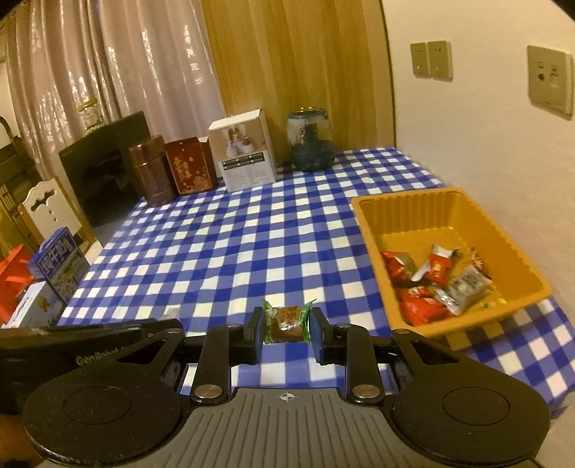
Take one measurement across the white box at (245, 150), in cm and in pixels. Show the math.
Real size ~ 15.3 cm
Edges: (213, 158), (271, 144)
Apparent size = sqrt((271 - 213)**2 + (158 - 144)**2) = 60 px
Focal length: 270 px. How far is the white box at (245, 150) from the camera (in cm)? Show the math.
Depth = focal length * real size / apparent size = 270 * 15.3 / 60 = 68.8 cm
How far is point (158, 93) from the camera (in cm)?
132.4
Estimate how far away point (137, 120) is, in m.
0.918
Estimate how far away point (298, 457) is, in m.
0.039
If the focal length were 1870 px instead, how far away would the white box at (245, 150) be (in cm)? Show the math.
Depth = focal length * real size / apparent size = 1870 * 15.3 / 60 = 476.9 cm
